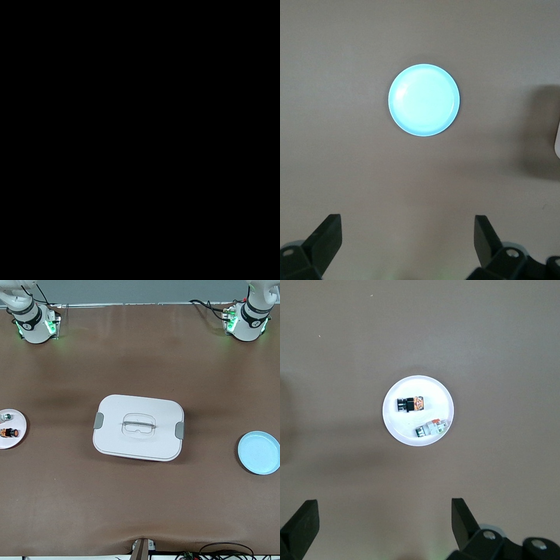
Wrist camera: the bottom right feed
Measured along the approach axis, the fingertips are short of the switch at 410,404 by 16.4 inches.
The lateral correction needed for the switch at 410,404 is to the right.
